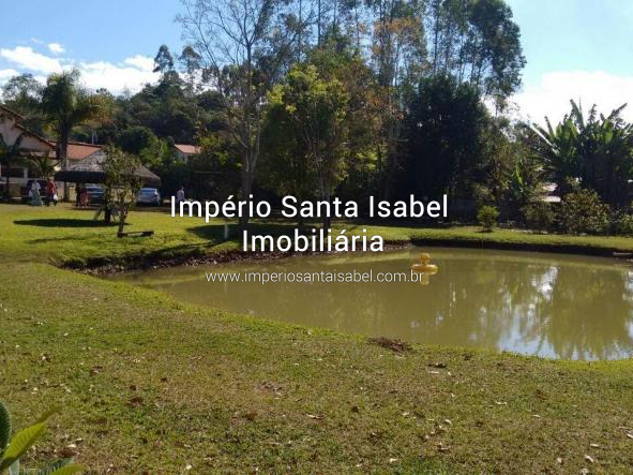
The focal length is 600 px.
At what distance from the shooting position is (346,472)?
4.57m

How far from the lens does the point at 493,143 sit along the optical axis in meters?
38.9

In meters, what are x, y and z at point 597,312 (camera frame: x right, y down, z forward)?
(6.38, 1.71, 13.73)

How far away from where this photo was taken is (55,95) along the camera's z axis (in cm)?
3649

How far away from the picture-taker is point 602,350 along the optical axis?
10.3 metres

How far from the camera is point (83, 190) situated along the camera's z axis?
32.6 meters

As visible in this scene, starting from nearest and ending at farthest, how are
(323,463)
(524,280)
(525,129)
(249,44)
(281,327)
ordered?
1. (323,463)
2. (281,327)
3. (524,280)
4. (249,44)
5. (525,129)

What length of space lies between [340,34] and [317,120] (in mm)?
20600

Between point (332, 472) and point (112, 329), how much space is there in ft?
15.9

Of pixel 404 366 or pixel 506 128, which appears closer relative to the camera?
pixel 404 366

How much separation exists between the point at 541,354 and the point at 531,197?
25.9 m

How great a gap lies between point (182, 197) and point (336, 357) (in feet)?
105

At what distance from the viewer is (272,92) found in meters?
26.4

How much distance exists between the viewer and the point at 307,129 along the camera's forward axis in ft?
83.8

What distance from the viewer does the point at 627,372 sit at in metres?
7.41

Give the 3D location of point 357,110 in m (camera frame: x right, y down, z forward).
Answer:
(1.93, -6.02, 28.62)

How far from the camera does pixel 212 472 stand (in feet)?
14.7

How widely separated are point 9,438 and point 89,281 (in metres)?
11.4

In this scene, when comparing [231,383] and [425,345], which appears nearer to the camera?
[231,383]

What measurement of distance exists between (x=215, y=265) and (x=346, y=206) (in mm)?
19077

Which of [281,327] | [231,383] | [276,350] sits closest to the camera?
[231,383]

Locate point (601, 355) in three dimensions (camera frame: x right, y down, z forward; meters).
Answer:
(4.69, 1.94, 9.93)

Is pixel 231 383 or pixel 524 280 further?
pixel 524 280
